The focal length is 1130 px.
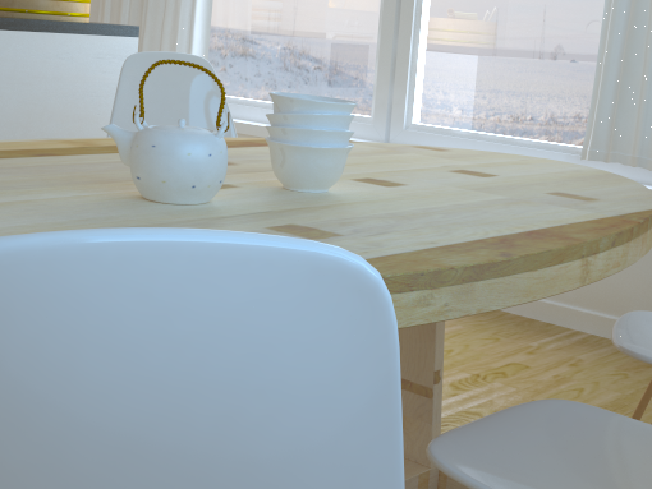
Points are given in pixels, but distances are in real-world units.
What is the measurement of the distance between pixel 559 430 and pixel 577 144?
8.57ft

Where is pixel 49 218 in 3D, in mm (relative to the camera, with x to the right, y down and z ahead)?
(-363, -33, 1477)

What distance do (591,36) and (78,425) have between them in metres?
3.72

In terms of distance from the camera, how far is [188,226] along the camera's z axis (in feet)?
4.94

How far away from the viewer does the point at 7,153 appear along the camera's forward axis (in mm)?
2051

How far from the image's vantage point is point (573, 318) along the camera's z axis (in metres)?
4.10

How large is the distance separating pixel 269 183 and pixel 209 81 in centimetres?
119

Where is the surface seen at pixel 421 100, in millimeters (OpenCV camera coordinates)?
(383, -581, 4533)

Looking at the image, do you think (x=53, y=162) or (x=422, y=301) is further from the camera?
(x=53, y=162)

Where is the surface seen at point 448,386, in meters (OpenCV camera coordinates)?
(0.35, 0.40, 3.33)

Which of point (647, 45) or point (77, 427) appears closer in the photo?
point (77, 427)

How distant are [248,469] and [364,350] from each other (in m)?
0.09

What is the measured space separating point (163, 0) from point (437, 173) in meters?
3.18

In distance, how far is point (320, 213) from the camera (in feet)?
5.56

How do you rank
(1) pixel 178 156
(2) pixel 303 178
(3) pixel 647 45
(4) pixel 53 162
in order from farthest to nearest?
(3) pixel 647 45
(4) pixel 53 162
(2) pixel 303 178
(1) pixel 178 156

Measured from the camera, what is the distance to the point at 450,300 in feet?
4.61

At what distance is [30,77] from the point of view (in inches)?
142

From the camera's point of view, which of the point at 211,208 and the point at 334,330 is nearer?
the point at 334,330

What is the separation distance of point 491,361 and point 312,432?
3.03 m

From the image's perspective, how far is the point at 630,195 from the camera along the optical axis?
2.19 meters

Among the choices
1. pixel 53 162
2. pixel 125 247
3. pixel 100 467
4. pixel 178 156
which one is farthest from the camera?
pixel 53 162

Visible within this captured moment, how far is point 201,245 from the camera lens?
1.87 feet

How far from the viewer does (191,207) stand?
165 centimetres
